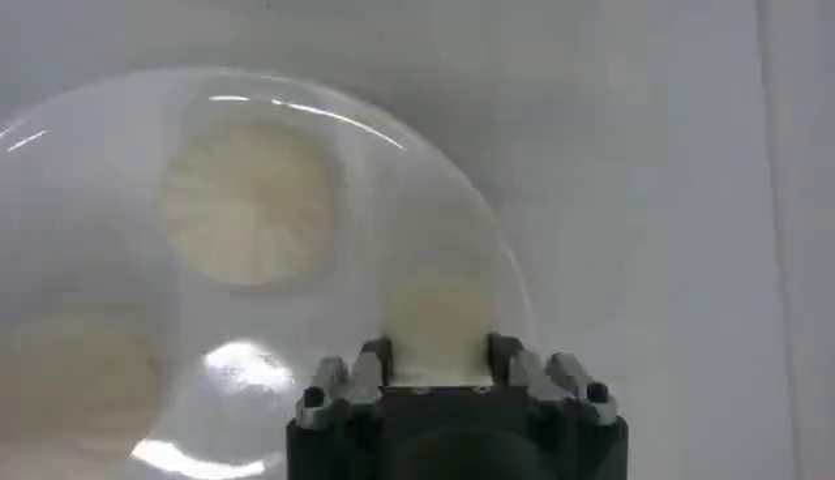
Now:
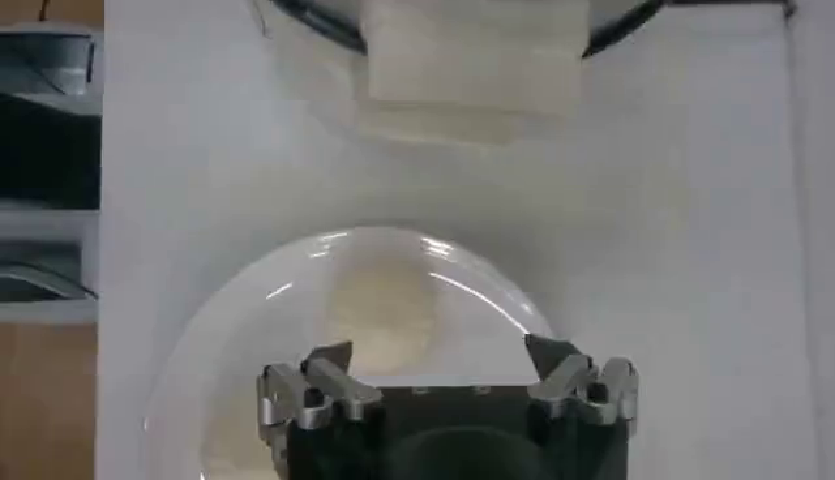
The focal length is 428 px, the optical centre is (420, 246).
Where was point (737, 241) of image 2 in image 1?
[705, 132]
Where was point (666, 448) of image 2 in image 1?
[633, 379]
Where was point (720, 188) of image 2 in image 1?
[686, 67]
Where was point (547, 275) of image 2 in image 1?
[487, 163]
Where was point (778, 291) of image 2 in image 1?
[747, 191]
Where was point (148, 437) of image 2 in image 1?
out of view
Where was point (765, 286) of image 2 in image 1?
[734, 185]
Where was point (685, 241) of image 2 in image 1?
[650, 128]
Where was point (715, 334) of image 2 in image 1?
[684, 240]
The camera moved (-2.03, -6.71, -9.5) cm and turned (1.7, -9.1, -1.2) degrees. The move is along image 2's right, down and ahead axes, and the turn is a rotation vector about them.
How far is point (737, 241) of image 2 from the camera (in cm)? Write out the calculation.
Match in image 1: (705, 132)
Lens distortion: small
Without the rotation = (705, 132) rotated by (-1.7, 9.1, 1.2) degrees = (815, 139)
Parallax in y = 139 - 241 = -102 px
Pixels from centre = 139 - 246 = -107 px
Depth = (focal length * move down - pixels from centre * move ahead) / parallax = (428 * (-6.71) - (-107) * (-9.5)) / (-102) = (-2871.88 - 1016.5) / (-102) = -3888.38 / (-102) = 38.1 cm
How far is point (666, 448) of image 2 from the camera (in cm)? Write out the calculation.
Match in image 1: (633, 379)
Lens distortion: small
Without the rotation = (633, 379) rotated by (-1.7, 9.1, 1.2) degrees = (725, 413)
Parallax in x = 725 - 666 = 59 px
Pixels from centre = 725 - 420 = 305 px
Depth = (focal length * move right - pixels from centre * move ahead) / parallax = (428 * (-2.03) - 305 * (-9.5)) / 59 = (-868.84 - (-2897.5)) / 59 = 2028.66 / 59 = 34.4 cm
